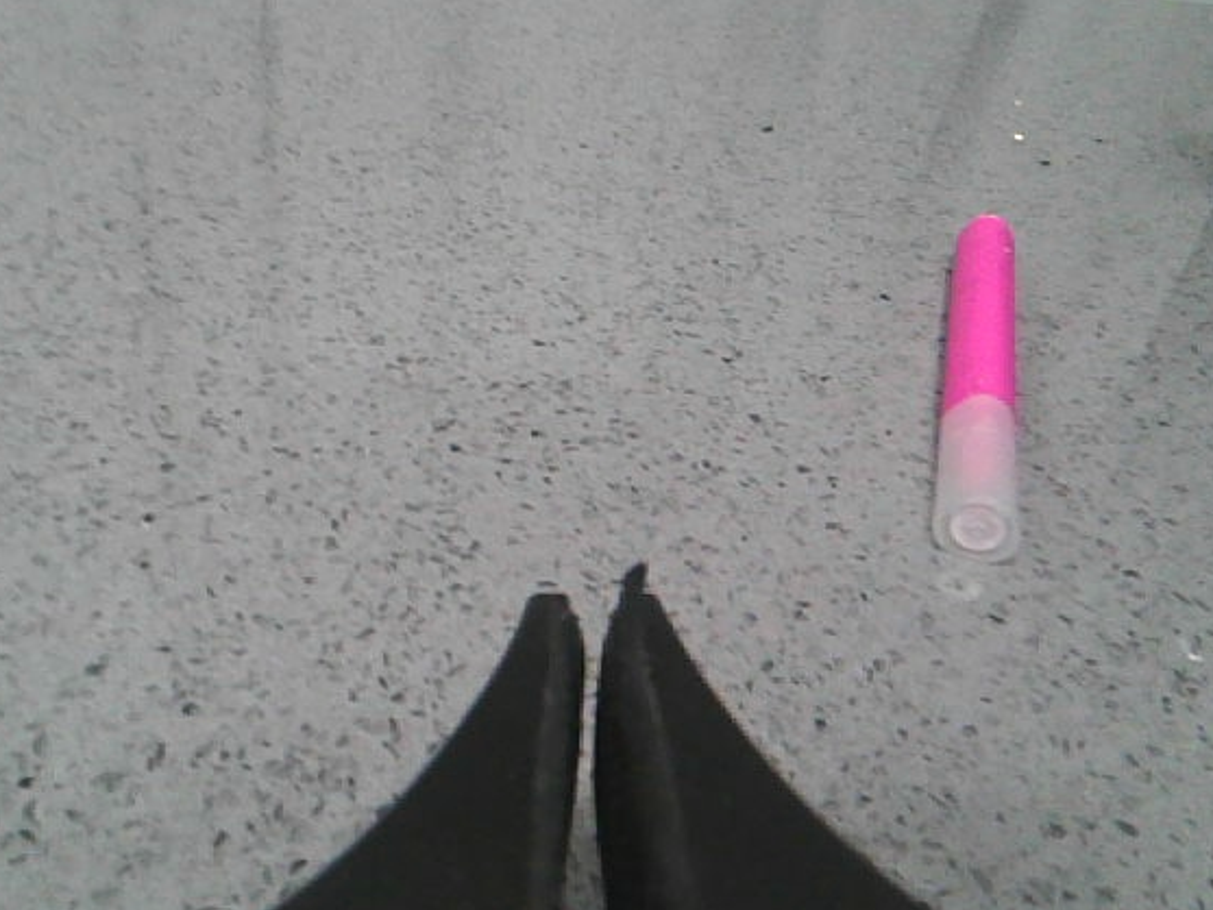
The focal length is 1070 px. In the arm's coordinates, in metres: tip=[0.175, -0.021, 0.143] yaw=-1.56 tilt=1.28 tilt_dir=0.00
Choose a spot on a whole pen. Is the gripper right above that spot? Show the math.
Whole pen: pixel (983, 384)
Where the gripper would land: (565, 894)
Gap right in the image ≈ 0.090 m
Gap up in the image ≈ 0.113 m
Image right, in the arm's axes = (cos(yaw), sin(yaw)) = (cos(-1.56), sin(-1.56)) = (0.011, -1.000)
Image up, in the arm's axes = (-sin(yaw), cos(yaw)) = (1.000, 0.011)
Move = gap right · image right + gap up · image up = 0.090 · (0.011, -1.000) + 0.113 · (1.000, 0.011) = (0.114, -0.089) m
Goal = tip + move = (0.175, -0.021) + (0.114, -0.089) = (0.289, -0.110) m
Length of the move = √(0.114² + (-0.089)²) = 0.145 m
Lined up (within 0.02 m)? 0.145 ≥ 0.02, so no
